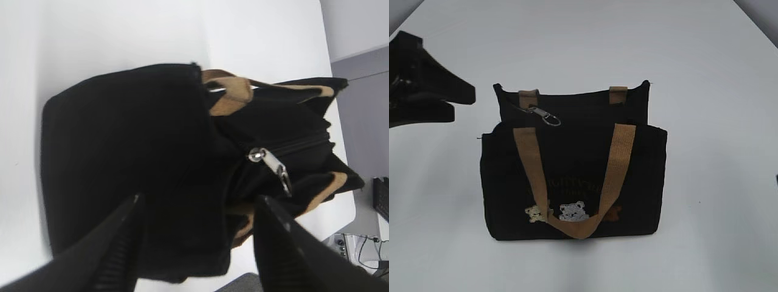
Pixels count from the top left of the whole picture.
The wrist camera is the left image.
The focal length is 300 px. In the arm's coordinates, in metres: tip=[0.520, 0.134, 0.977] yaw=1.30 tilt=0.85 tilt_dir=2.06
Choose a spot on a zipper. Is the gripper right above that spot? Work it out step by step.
Zipper: pixel (297, 146)
Where the gripper would land: (54, 203)
Gap right in the image: about 0.128 m
Gap up in the image: about 0.047 m
Image right, in the arm's axes = (cos(yaw), sin(yaw)) = (cos(1.30), sin(1.30)) = (0.267, 0.964)
Image up, in the arm's axes = (-sin(yaw), cos(yaw)) = (-0.964, 0.267)
Move = gap right * image right + gap up * image up = 0.128 * (0.267, 0.964) + 0.047 * (-0.964, 0.267) = (-0.011, 0.136) m
Goal = tip + move = (0.520, 0.134) + (-0.011, 0.136) = (0.509, 0.270) m
Length of the move = sqrt((-0.011)^2 + 0.136^2) = 0.136 m
Lined up (within 0.02 m)? 0.136 >= 0.02, so no
